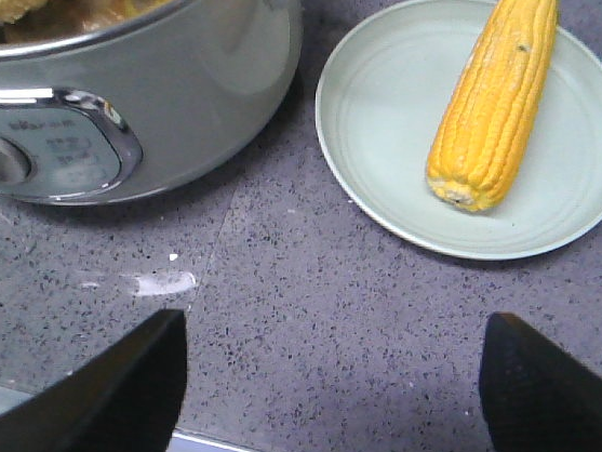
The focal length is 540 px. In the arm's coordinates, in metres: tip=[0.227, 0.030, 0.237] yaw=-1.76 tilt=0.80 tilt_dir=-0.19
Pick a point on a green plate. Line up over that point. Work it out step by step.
Green plate: pixel (372, 94)
Where the gripper would land: (330, 416)
Gap right in the picture ≈ 0.024 m
Gap up in the picture ≈ 0.203 m
Picture right, in the arm's axes = (cos(yaw), sin(yaw)) = (cos(-1.76), sin(-1.76)) = (-0.188, -0.982)
Picture up, in the arm's axes = (-sin(yaw), cos(yaw)) = (0.982, -0.188)
Move = gap right × picture right + gap up × picture up = 0.024 × (-0.188, -0.982) + 0.203 × (0.982, -0.188) = (0.195, -0.062) m
Goal = tip + move = (0.227, 0.030) + (0.195, -0.062) = (0.422, -0.032) m
Distance to move = √(0.195² + (-0.062)²) = 0.205 m
Lined up before moving (within 0.02 m)? 0.205 ≥ 0.02, so no
